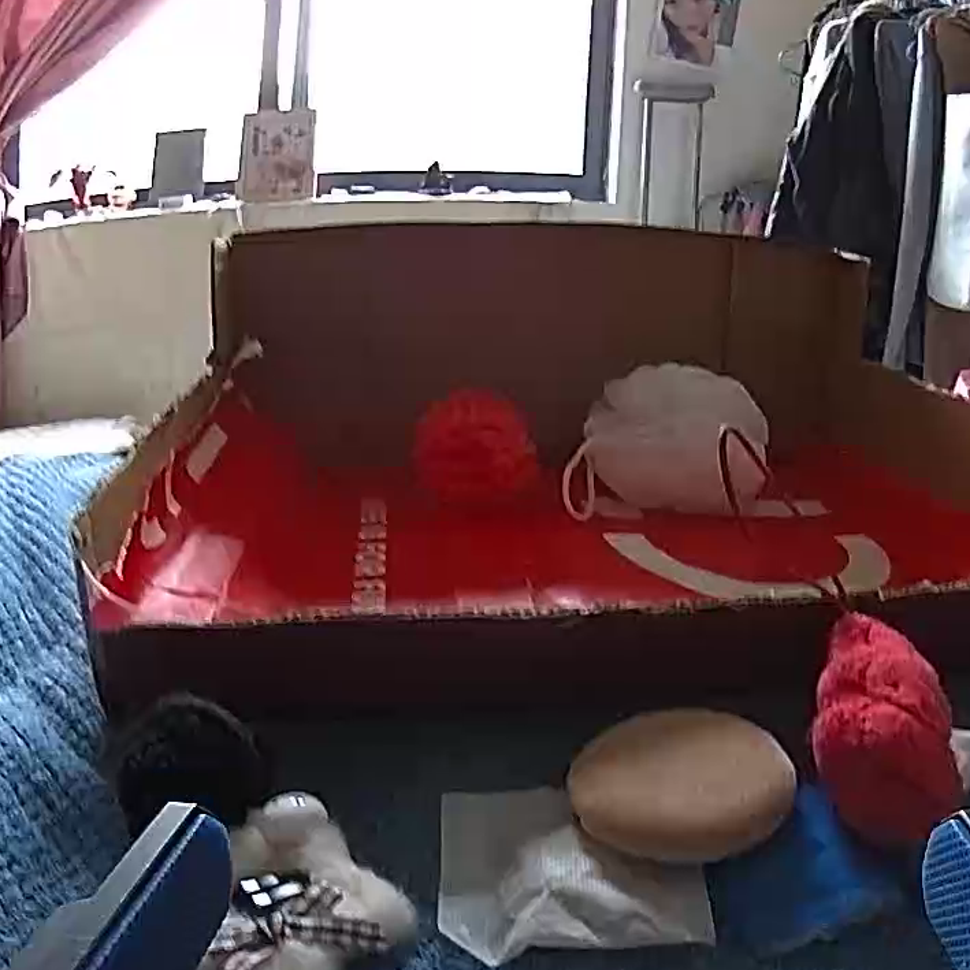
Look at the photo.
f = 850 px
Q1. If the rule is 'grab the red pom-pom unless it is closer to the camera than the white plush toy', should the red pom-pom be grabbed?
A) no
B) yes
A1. B)

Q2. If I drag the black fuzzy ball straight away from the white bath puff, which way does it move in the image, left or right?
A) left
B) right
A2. A)

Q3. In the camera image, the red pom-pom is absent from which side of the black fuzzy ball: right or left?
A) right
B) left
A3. B)

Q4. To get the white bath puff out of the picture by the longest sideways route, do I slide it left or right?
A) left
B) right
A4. A)

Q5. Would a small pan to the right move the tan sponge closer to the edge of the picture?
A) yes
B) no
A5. B)

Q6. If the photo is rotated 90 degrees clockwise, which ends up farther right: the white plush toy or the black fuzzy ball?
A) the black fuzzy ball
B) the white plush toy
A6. A)

